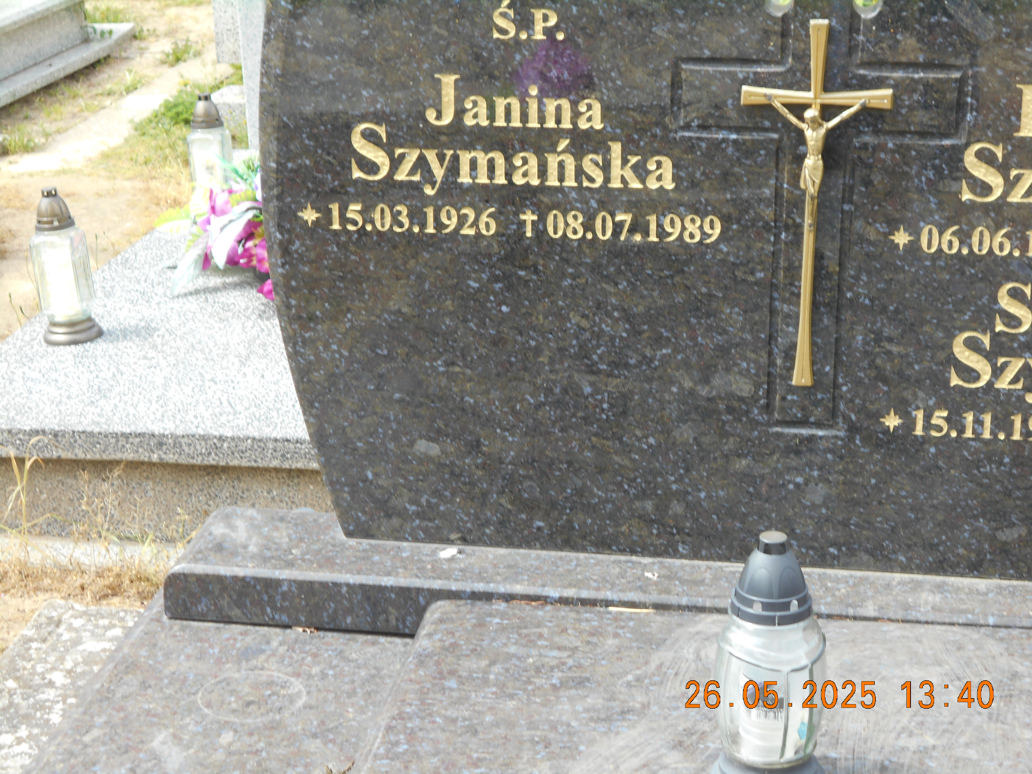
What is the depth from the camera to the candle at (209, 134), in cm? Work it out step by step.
Edge pixels: (207, 92), (217, 186)
Actual span across the view ≈ 21.2 cm
Apparent span = √((217 − 207)² + (186 − 92)²) = 95 px
Focal length ≈ 2260 px
Distance = focal length × actual span ÷ apparent span = 2260 × 21.2 ÷ 95 = 504.3 cm
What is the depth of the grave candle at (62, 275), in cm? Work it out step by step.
Edge pixels: (50, 186), (75, 343)
Actual span across the view ≈ 29.5 cm
Apparent span = √((75 − 50)² + (343 − 186)²) = 159 px
Distance = focal length × actual span ÷ apparent span = 2260 × 29.5 ÷ 159 = 419.3 cm
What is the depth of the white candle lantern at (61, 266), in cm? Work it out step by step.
Edge pixels: (49, 187), (74, 343)
Actual span across the view ≈ 29.3 cm
Apparent span = √((74 − 49)² + (343 − 187)²) = 158 px
Distance = focal length × actual span ÷ apparent span = 2260 × 29.3 ÷ 158 = 419.1 cm
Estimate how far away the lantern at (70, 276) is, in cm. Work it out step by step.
Edge pixels: (49, 187), (75, 343)
Actual span across the view ≈ 29.5 cm
Apparent span = √((75 − 49)² + (343 − 187)²) = 158 px
Distance = focal length × actual span ÷ apparent span = 2260 × 29.5 ÷ 158 = 422.0 cm
